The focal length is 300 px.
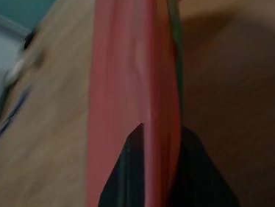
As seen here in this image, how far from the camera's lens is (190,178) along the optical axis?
0.236 ft

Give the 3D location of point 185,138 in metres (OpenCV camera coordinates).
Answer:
(0.013, 0.010, 0.084)

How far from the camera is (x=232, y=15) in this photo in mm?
184

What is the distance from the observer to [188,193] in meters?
0.071

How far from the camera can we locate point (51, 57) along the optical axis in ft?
1.806

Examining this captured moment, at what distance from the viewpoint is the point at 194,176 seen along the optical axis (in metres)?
0.072

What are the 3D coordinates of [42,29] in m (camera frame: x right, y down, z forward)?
(-0.209, -0.162, 0.640)

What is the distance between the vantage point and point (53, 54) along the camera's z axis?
1.798 feet

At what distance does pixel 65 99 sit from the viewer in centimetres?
39.4

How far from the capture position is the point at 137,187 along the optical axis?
0.070m

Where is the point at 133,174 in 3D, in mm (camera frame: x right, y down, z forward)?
(-1, 17, 71)

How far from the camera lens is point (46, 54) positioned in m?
0.586

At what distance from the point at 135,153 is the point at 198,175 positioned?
1.6cm
